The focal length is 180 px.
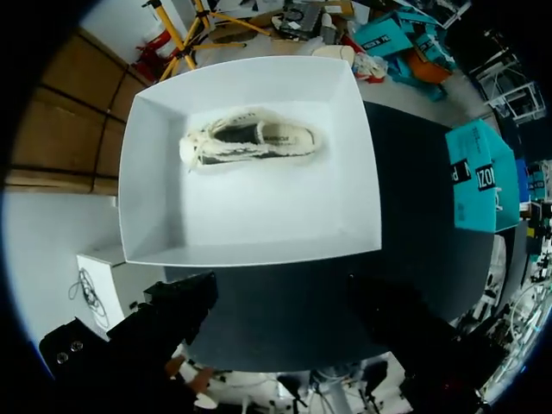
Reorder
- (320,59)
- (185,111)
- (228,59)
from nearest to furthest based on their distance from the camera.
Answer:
(320,59) < (185,111) < (228,59)

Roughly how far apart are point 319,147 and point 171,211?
1.087 feet

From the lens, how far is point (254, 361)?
13.82 inches

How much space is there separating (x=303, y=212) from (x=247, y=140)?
16.9 centimetres

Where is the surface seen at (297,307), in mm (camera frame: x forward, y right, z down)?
(349, 36, 202)

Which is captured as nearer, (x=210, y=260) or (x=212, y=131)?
(x=210, y=260)

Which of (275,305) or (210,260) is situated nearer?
(210,260)

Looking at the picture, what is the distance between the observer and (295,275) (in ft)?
1.141

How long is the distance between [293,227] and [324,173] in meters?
0.119

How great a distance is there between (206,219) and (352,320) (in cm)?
39.5

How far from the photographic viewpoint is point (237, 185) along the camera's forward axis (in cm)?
33.8

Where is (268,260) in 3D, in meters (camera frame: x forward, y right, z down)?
(0.229, -0.016, 0.062)

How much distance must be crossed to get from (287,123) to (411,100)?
1.656m

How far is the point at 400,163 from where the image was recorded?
13.67 inches

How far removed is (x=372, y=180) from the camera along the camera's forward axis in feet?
0.729

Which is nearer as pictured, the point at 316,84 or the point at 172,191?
the point at 316,84

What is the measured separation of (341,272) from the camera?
1.144 feet

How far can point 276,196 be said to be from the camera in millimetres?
340

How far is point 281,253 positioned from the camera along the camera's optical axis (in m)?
0.259

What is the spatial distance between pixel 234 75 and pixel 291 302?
437mm

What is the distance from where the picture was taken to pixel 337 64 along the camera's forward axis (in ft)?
0.687

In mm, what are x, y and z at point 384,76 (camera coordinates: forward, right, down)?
(1064, 899, -1184)

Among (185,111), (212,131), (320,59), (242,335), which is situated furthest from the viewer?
(242,335)
